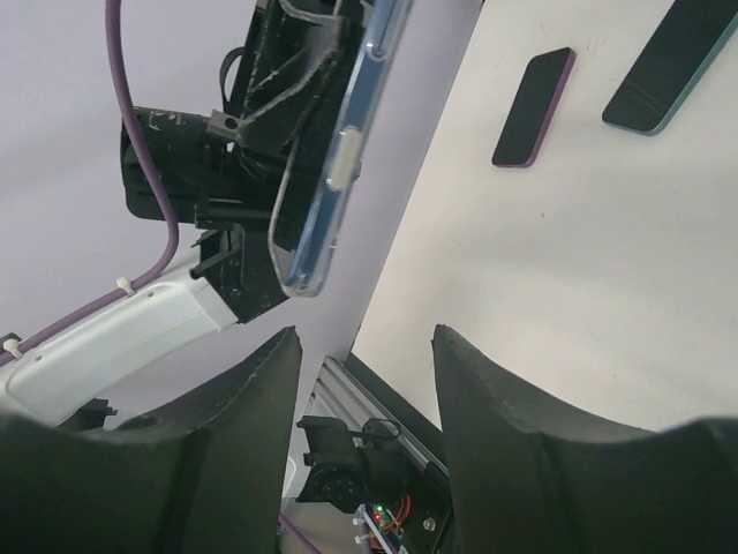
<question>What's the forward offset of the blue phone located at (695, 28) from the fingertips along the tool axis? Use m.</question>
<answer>0.343</answer>
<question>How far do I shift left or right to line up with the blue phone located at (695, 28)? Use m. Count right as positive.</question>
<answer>0.288</answer>
